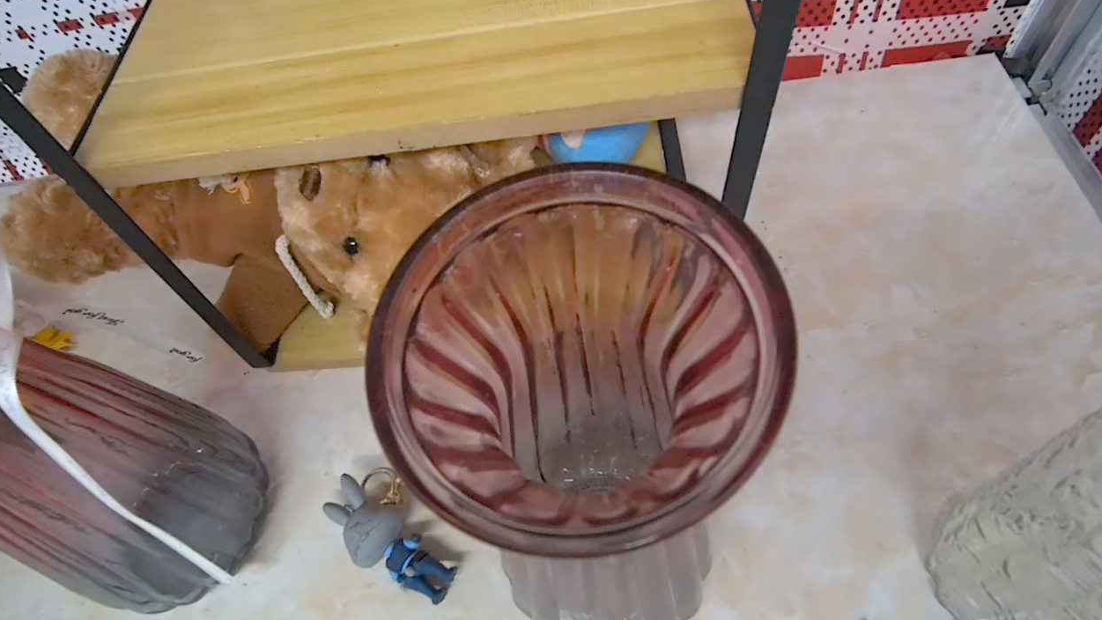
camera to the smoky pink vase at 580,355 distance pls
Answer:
Roughly 19.1 centimeters
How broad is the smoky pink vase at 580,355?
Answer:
Roughly 9.1 centimeters
